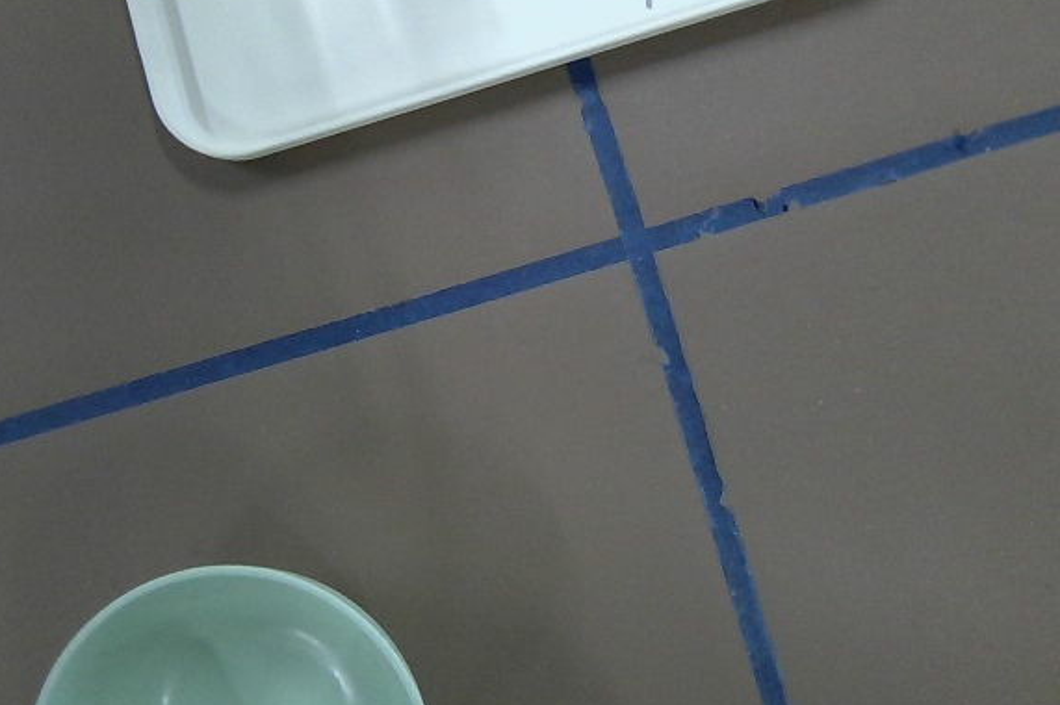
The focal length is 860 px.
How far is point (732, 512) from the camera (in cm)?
32.8
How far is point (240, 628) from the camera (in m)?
0.325
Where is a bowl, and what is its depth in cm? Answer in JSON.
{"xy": [229, 683], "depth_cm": 32.4}
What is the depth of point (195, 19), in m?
0.349
